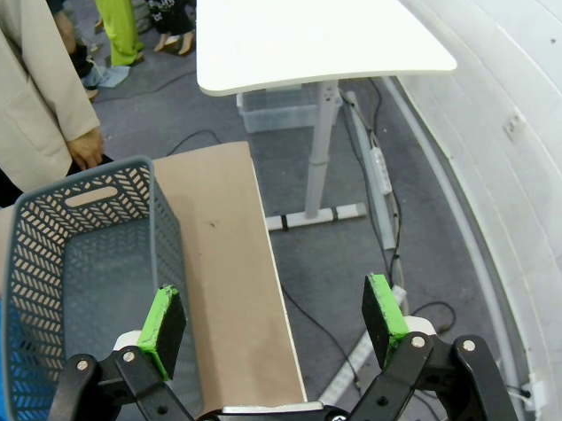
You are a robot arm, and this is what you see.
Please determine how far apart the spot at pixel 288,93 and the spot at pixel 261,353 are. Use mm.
Roughly 1545 mm in a straight line.
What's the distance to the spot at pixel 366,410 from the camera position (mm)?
About 66 mm.
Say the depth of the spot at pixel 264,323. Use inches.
Depth: 15.0 in.
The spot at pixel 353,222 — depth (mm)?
Approximately 1419 mm.
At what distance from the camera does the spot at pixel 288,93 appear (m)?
It's about 1.681 m away.
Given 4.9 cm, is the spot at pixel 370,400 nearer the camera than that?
no
